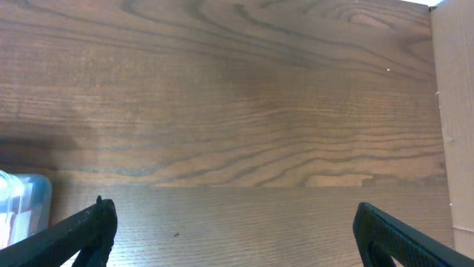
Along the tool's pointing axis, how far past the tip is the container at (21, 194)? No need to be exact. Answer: Roughly 12 centimeters
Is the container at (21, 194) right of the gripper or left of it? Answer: Left
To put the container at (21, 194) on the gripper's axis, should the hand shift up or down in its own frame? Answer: Down
